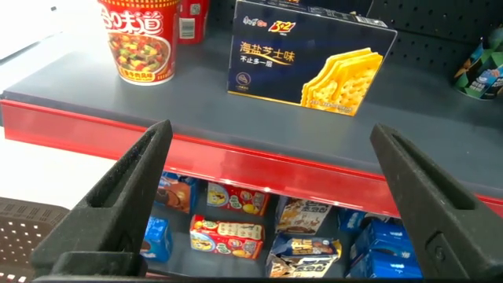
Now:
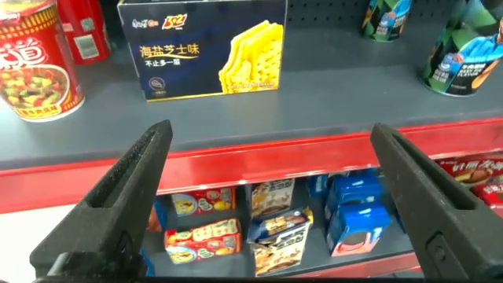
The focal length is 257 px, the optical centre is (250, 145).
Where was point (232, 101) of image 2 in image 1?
[305, 115]
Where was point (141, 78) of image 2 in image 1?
[231, 69]
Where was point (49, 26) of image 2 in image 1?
[173, 4]
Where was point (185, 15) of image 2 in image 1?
[293, 23]
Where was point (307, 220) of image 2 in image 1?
[335, 253]
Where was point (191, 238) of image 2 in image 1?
[215, 230]
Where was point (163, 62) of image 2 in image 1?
[256, 61]
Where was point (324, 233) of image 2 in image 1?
[344, 271]
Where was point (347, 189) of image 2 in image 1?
[383, 236]
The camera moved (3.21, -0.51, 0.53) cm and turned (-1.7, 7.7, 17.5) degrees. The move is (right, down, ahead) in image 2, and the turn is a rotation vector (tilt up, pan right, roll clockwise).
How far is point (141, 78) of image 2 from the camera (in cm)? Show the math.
Match in image 1: (231, 69)
Lens distortion: small
With the camera's turn undone = (231, 69) rotated by (1.7, -7.7, -17.5) degrees = (172, 74)
Shift in x = 172 - 141 = 31 px
Pixels from centre = 172 - 250 = -78 px
Depth = (focal length * move right - pixels from centre * move ahead) / shift = (257 * 3.21 - (-78) * 0.53) / 31 = (824.97 - (-41.34)) / 31 = 866.31 / 31 = 27.9 cm
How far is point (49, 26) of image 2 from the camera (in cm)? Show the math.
Match in image 1: (173, 4)
Lens distortion: small
With the camera's turn undone = (173, 4) rotated by (1.7, -7.7, -17.5) degrees = (88, 22)
Shift in x = 88 - 49 = 39 px
Pixels from centre = 88 - 250 = -162 px
Depth = (focal length * move right - pixels from centre * move ahead) / shift = (257 * 3.21 - (-162) * 0.53) / 39 = (824.97 - (-85.86)) / 39 = 910.83 / 39 = 23.4 cm
